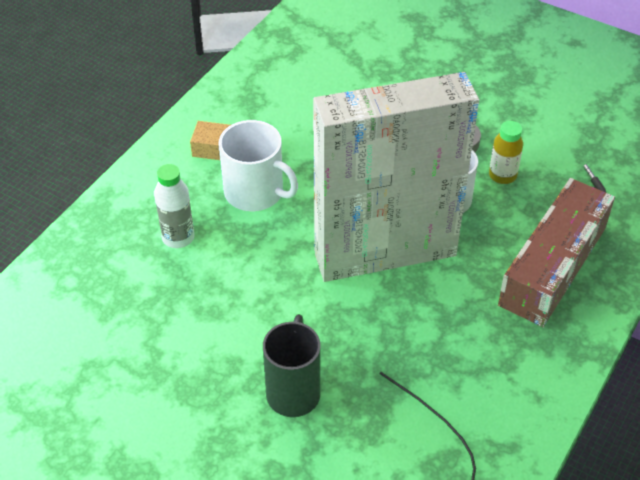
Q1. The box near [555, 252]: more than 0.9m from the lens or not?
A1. Yes.

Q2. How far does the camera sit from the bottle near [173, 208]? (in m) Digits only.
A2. 1.5

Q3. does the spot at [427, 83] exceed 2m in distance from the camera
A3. No.

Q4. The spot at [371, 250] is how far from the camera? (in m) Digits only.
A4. 1.5

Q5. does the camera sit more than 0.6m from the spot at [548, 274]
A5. Yes.

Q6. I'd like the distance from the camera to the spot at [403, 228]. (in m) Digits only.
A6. 1.4

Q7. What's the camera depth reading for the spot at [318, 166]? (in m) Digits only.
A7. 1.3

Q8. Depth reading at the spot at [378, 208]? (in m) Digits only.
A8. 1.4

